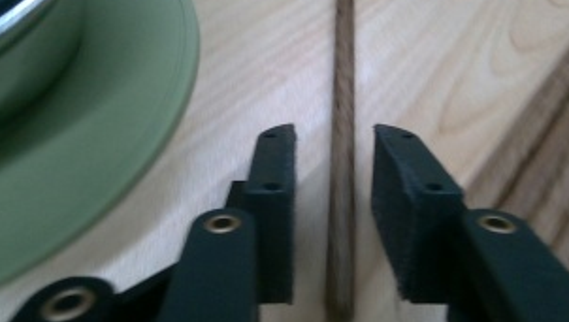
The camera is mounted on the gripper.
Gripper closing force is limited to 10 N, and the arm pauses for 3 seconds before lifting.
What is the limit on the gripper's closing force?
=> The gripper's closing force is limited to 10 N.
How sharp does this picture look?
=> Rather soft and blurry
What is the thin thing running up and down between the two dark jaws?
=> A brown wooden stick
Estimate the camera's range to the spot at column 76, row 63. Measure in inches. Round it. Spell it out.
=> five inches
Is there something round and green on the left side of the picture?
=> Yes, there is a round green plate-like object on the left.
